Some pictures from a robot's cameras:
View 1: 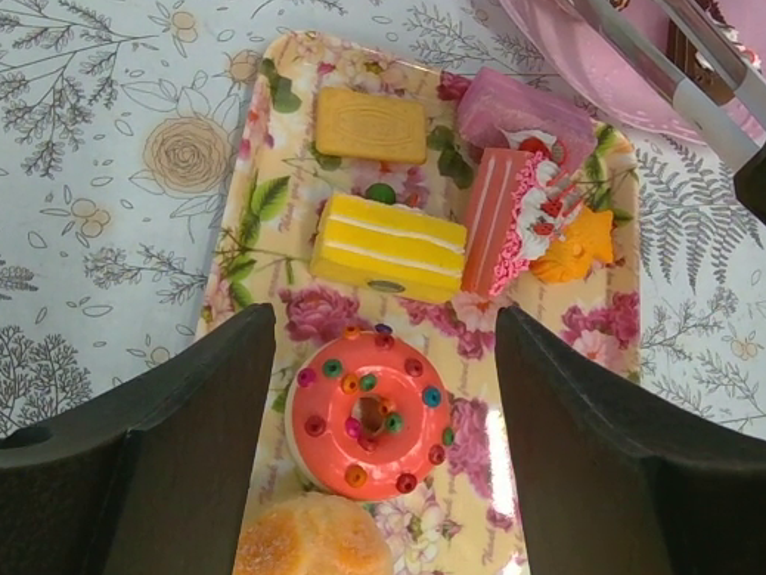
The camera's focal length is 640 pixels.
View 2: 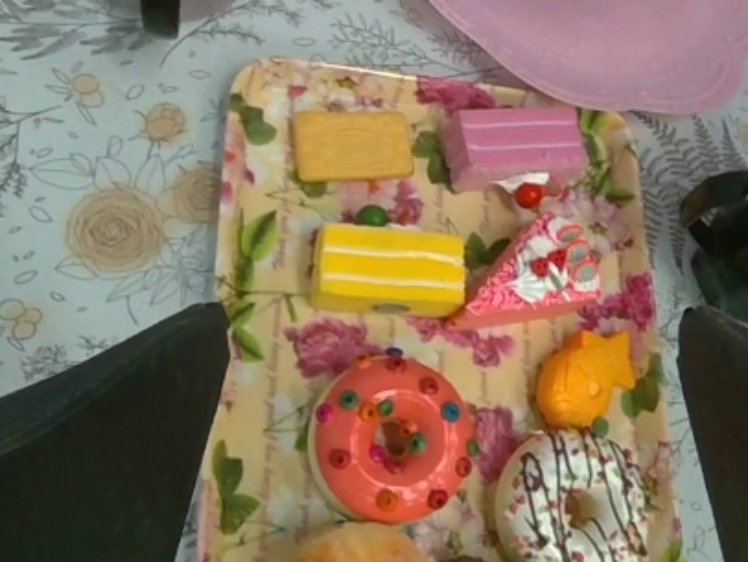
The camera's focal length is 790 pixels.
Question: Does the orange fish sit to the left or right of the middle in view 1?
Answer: Right.

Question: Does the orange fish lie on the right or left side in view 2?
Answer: Right.

